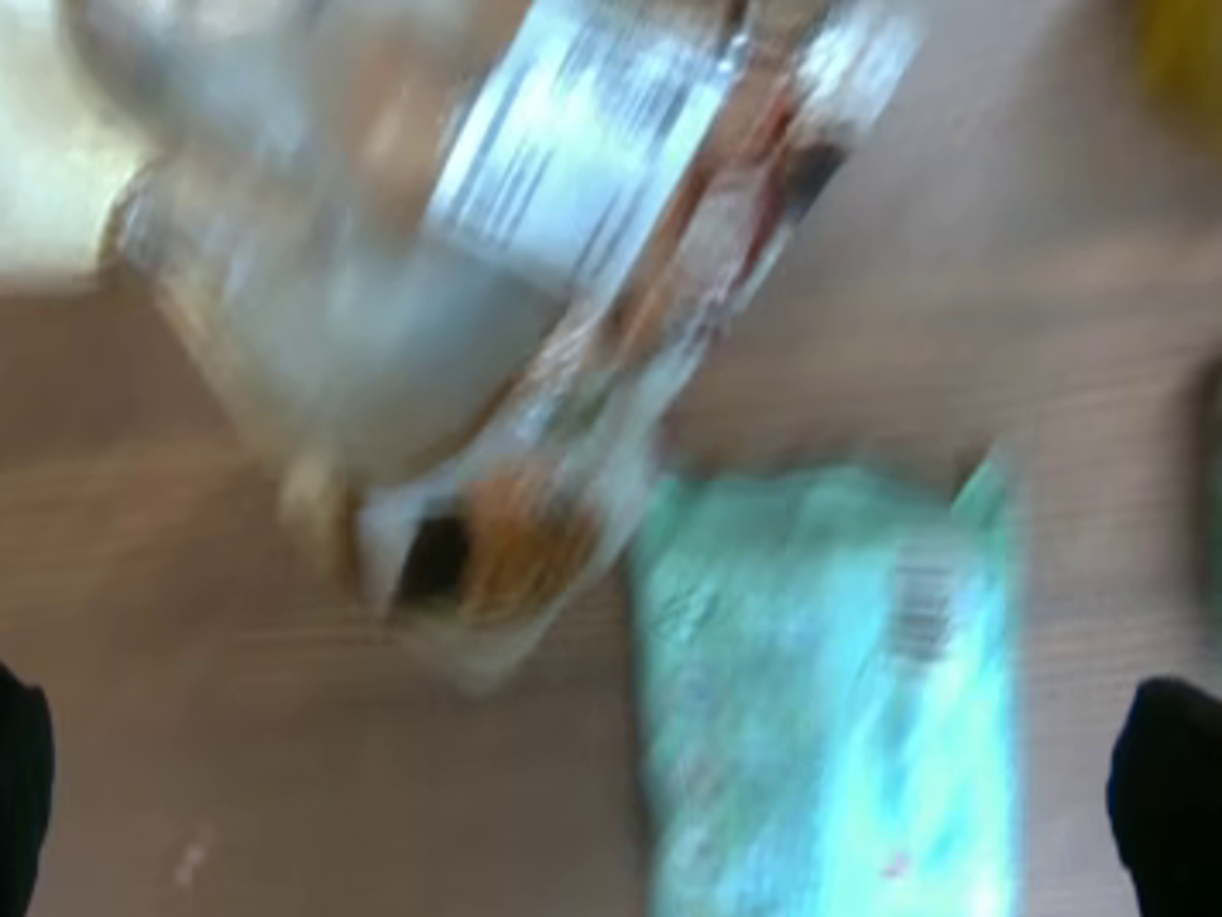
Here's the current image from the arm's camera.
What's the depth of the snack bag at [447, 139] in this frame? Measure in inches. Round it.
8
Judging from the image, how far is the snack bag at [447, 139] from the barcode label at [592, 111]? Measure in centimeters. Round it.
3
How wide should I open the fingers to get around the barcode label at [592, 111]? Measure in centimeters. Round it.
4
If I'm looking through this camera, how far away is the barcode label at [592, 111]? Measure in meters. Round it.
0.20
